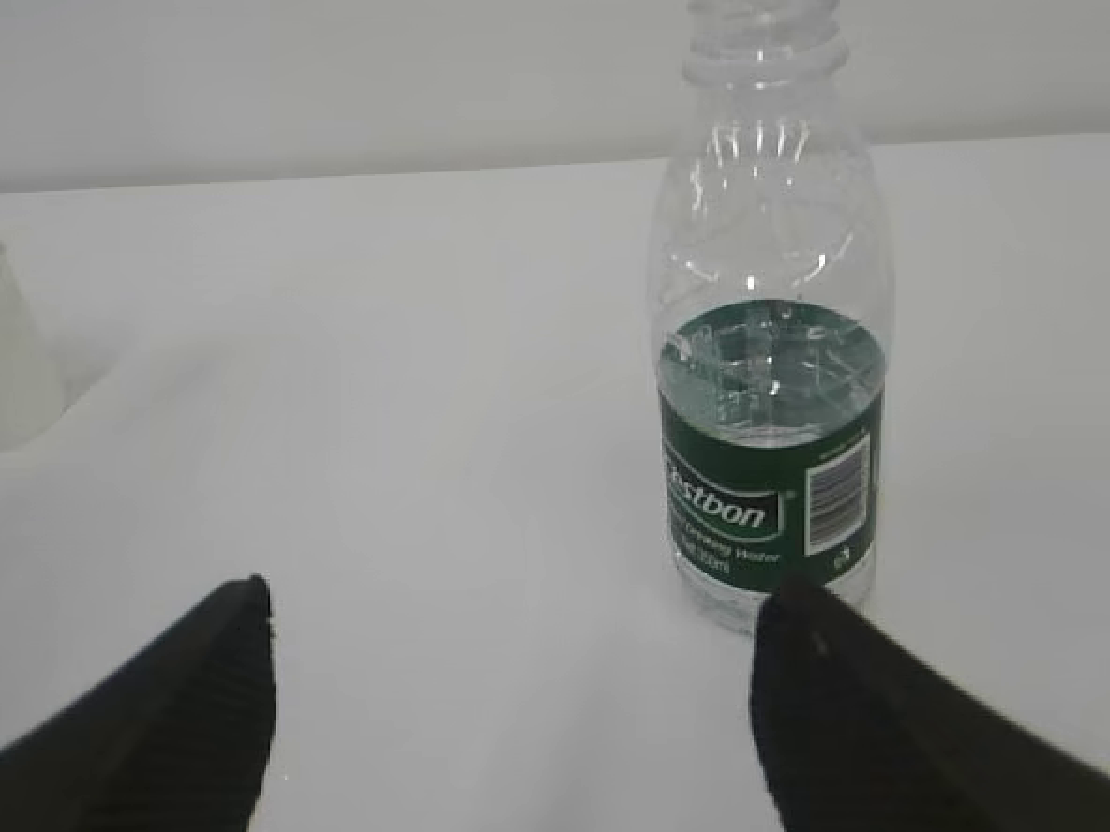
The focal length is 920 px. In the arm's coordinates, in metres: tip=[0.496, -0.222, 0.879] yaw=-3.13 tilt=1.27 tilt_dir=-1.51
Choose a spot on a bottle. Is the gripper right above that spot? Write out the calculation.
Bottle: pixel (773, 431)
Going straight down, the gripper lands: below the image
Gap right in the image ≈ 0.058 m
Gap up in the image ≈ 0.089 m
Image right, in the arm's axes = (cos(yaw), sin(yaw)) = (cos(-3.13), sin(-3.13)) = (-1.000, -0.012)
Image up, in the arm's axes = (-sin(yaw), cos(yaw)) = (0.012, -1.000)
Move = gap right × image right + gap up × image up = 0.058 × (-1.000, -0.012) + 0.089 × (0.012, -1.000) = (-0.057, -0.090) m
Target = tip + move = (0.496, -0.222) + (-0.057, -0.090) = (0.439, -0.312) m
Distance to move = √((-0.057)² + (-0.090)²) = 0.107 m
Lined up (within 0.02 m)? 0.107 ≥ 0.02, so no
